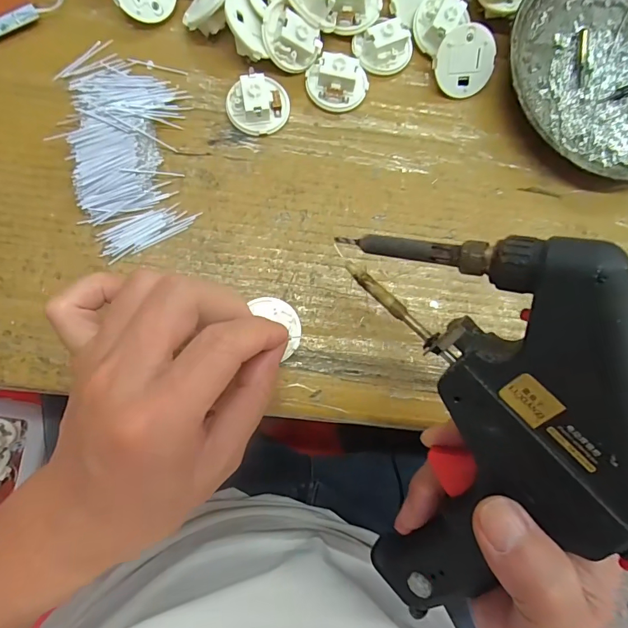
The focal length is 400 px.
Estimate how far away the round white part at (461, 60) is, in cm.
25.5
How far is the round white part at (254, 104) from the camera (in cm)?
24.7
